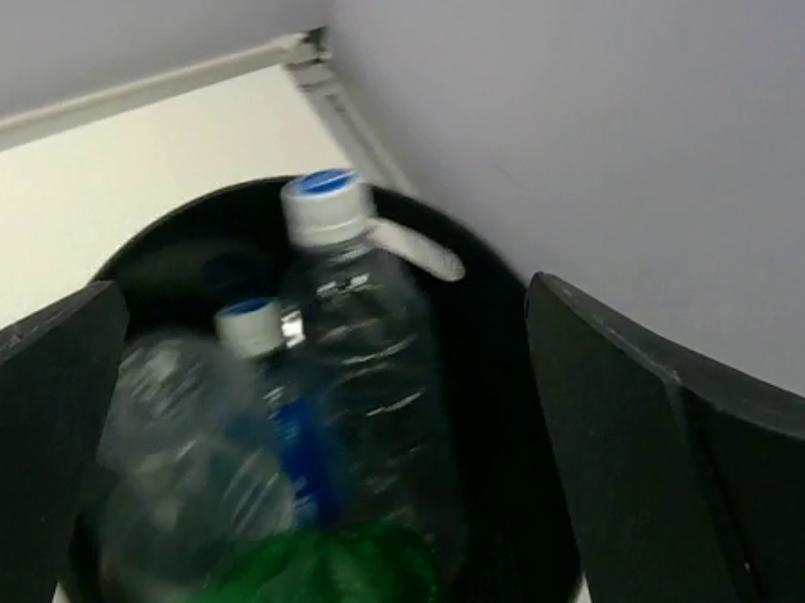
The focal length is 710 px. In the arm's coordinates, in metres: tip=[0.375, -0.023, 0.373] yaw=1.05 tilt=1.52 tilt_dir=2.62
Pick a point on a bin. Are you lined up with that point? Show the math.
Bin: pixel (224, 240)
Going straight down, the gripper lands at: (275, 583)
Offset right in the picture ≈ -0.033 m
Offset up in the picture ≈ 0.089 m
Picture right, in the arm's axes = (cos(yaw), sin(yaw)) = (cos(1.05), sin(1.05)) = (0.498, 0.867)
Picture up, in the arm's axes = (-sin(yaw), cos(yaw)) = (-0.867, 0.498)
Move = offset right * picture right + offset up * picture up = -0.033 * (0.498, 0.867) + 0.089 * (-0.867, 0.498) = (-0.094, 0.016) m
New position = tip + move = (0.375, -0.023) + (-0.094, 0.016) = (0.281, -0.007) m
Distance to move = sqrt((-0.094)^2 + 0.016^2) = 0.095 m
Lined up (within 0.02 m)? 0.095 >= 0.02, so no
